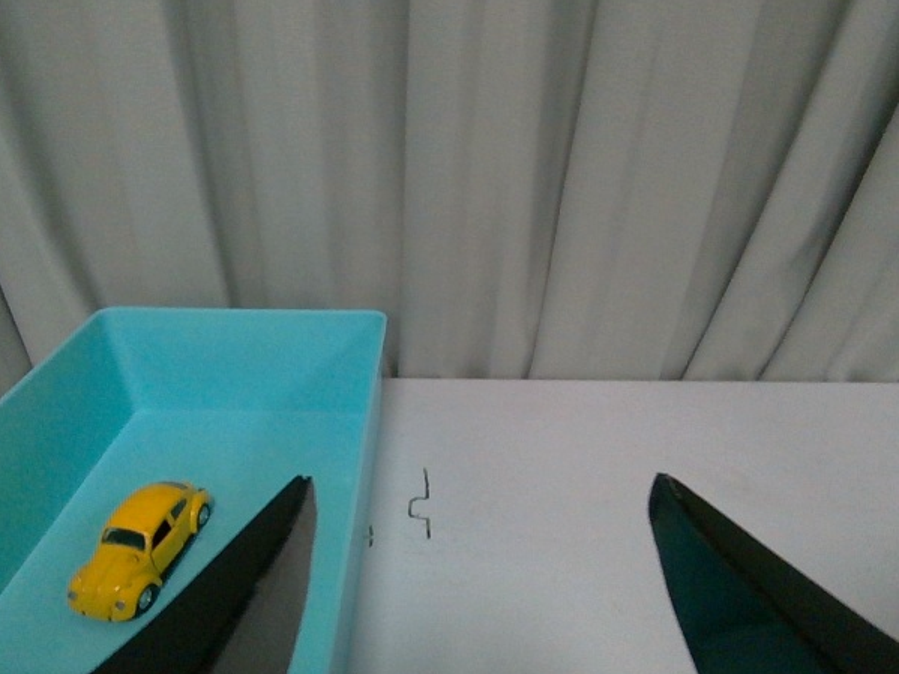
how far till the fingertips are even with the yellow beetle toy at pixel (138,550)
6.9in

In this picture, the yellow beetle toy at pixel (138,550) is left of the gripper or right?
left

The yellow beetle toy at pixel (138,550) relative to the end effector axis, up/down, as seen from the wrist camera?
8.4in down

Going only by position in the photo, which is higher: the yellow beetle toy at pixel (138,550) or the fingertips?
the fingertips

